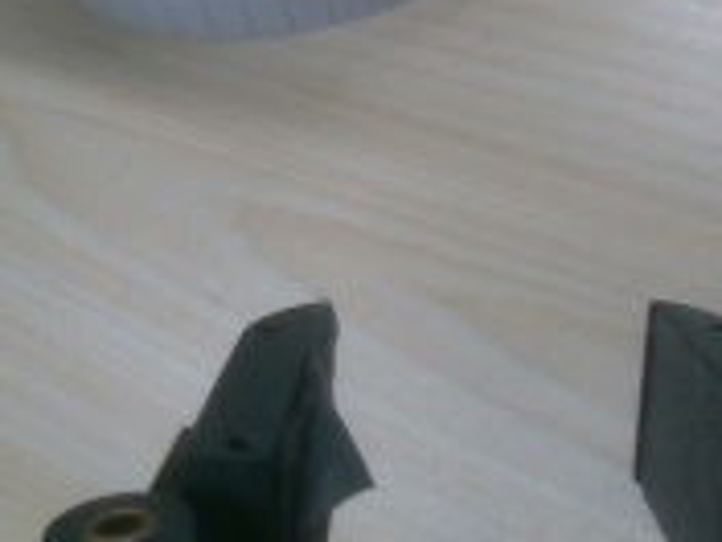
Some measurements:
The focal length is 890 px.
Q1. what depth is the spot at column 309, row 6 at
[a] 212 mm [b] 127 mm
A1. [a] 212 mm

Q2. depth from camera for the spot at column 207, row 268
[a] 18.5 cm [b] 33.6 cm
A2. [a] 18.5 cm

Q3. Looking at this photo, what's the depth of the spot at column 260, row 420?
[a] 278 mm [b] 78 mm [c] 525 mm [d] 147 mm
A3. [b] 78 mm

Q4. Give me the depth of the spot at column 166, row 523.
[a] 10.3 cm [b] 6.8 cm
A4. [b] 6.8 cm

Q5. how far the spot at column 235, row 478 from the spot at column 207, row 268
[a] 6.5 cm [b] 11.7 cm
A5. [b] 11.7 cm

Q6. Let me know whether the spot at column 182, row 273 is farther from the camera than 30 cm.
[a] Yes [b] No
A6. [b] No

